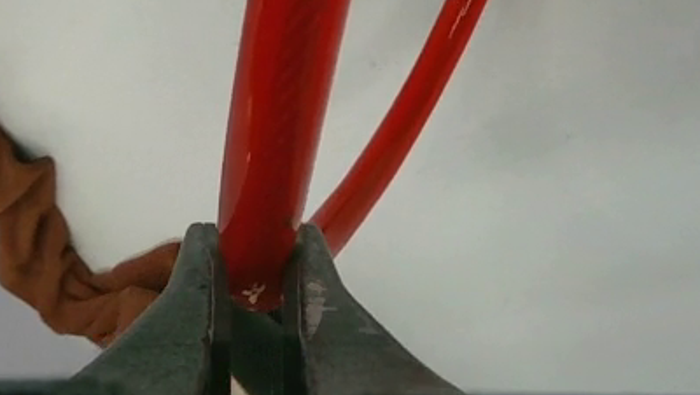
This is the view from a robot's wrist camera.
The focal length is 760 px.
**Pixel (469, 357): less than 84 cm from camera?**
Yes

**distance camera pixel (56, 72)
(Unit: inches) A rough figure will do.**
The depth of pixel (56, 72) is 17 in.

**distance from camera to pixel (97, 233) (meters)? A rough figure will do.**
The z-distance from the camera to pixel (97, 233) is 0.53 m.

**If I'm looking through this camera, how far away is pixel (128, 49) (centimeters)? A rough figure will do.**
Measured from the camera, pixel (128, 49) is 39 cm away.

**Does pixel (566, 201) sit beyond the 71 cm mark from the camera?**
No

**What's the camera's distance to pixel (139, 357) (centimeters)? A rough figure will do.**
The camera is separated from pixel (139, 357) by 8 cm.

